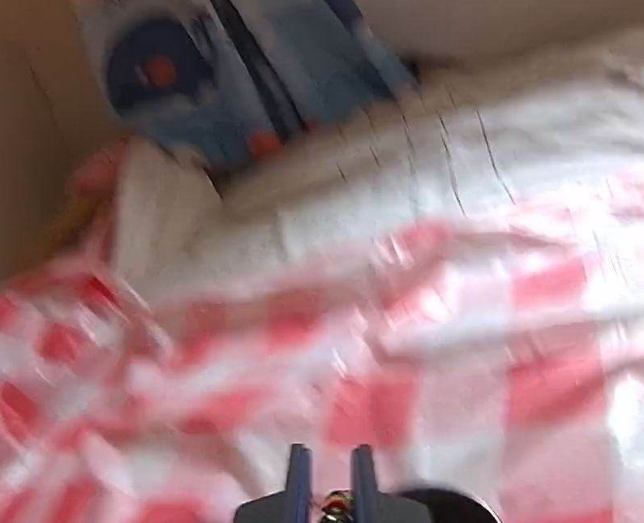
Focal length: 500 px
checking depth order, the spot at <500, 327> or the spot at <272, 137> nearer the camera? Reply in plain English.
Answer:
Pretty sure it's the spot at <500, 327>.
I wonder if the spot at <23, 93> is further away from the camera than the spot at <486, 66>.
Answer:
Yes.
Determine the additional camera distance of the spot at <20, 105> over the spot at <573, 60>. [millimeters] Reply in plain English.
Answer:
375mm more distance.
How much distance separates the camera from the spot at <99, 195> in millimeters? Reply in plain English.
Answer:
Roughly 821mm.
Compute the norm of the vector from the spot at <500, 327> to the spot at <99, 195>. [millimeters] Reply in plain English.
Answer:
I'd say 742mm.
